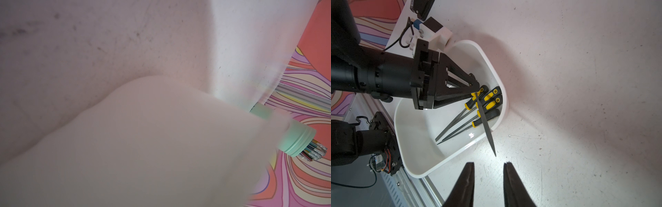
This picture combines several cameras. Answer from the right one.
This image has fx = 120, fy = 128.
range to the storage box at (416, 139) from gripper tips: 24.2 cm.
